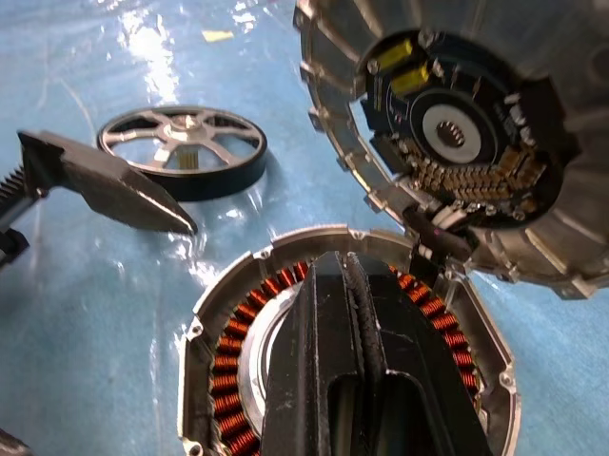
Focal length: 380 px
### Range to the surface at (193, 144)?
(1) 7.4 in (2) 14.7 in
(1) 7.4 in

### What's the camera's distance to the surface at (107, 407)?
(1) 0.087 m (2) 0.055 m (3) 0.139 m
(3) 0.139 m

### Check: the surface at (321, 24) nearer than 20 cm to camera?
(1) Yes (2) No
(1) Yes

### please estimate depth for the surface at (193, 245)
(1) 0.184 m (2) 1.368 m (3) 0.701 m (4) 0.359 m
(1) 0.184 m

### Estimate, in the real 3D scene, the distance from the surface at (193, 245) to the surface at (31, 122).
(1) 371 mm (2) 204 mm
(2) 204 mm

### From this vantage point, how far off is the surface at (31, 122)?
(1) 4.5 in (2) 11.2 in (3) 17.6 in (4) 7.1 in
(2) 11.2 in

